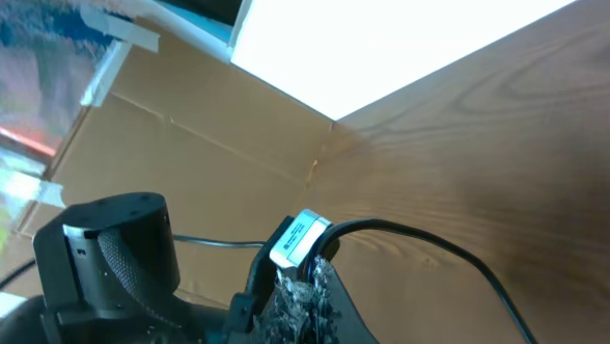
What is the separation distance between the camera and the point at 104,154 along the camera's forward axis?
804 millimetres

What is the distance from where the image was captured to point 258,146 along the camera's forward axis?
93.8 centimetres

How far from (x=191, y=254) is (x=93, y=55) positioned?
55.6 centimetres

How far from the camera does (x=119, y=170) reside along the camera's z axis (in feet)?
2.664

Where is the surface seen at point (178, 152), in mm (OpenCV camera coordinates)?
(-324, -51, 862)

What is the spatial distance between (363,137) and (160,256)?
63.7 cm

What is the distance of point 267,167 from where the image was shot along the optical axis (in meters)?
0.942

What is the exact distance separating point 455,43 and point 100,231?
56.5 centimetres

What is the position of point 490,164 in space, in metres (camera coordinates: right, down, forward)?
(0.226, -0.009, 0.412)

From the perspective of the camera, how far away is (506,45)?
1.586 ft

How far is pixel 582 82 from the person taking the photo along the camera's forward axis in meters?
0.352

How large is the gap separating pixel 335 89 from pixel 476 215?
0.536 meters

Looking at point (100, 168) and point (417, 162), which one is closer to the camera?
point (417, 162)

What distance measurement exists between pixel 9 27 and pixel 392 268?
3.273 ft

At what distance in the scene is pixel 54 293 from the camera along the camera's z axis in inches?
7.21

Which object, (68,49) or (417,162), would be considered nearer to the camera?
(417,162)

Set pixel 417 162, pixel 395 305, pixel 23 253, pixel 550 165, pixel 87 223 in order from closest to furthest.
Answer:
pixel 87 223, pixel 550 165, pixel 395 305, pixel 417 162, pixel 23 253

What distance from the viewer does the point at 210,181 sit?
2.899ft

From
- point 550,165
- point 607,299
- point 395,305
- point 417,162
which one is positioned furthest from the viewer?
point 417,162

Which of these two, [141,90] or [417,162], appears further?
[141,90]

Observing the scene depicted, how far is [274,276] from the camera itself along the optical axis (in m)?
0.211

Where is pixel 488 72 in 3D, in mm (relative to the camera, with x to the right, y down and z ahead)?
(267, -145, 493)

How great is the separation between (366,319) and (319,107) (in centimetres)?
64.2
